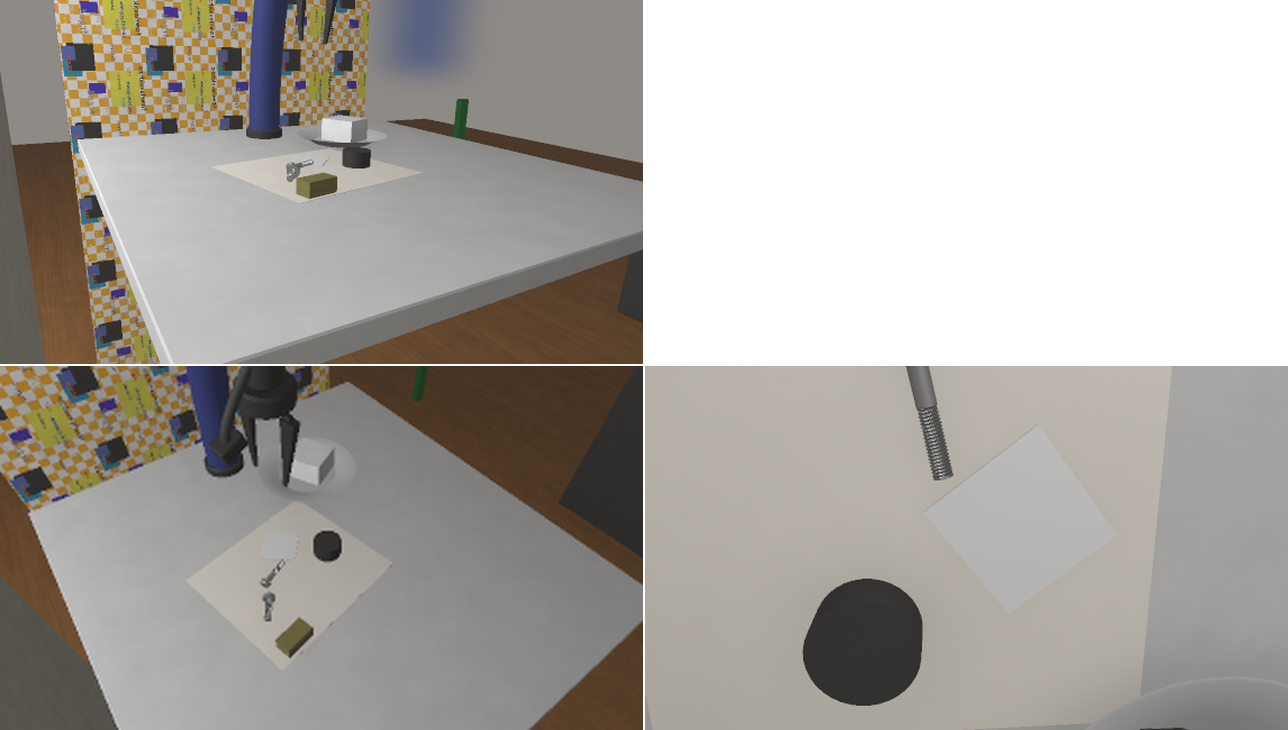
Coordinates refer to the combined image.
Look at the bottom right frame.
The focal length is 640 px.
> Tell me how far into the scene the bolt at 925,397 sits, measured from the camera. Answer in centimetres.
28.6 cm
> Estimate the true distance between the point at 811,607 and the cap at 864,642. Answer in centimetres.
4.2 cm
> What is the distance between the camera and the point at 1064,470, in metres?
0.310 m
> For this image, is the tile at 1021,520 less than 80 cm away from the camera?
yes
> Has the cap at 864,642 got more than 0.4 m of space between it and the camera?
no
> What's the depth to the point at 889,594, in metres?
0.313 m
